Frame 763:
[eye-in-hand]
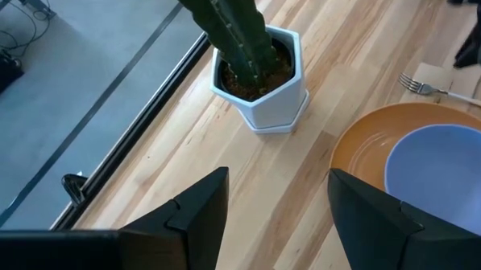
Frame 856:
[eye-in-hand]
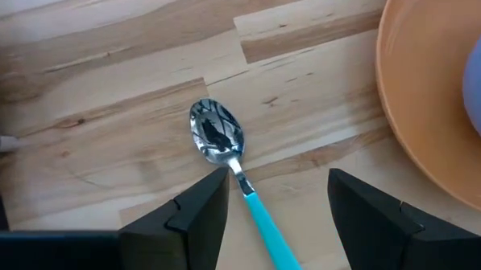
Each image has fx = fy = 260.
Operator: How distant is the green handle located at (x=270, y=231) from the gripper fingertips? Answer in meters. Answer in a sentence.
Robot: The gap between the jaw tips and the green handle located at (x=270, y=231) is about 0.12 metres.
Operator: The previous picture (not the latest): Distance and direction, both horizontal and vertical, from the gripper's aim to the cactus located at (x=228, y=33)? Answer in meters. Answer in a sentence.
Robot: Lining the jaws up with the cactus located at (x=228, y=33) requires a translation of 0.04 metres left and 0.06 metres up.
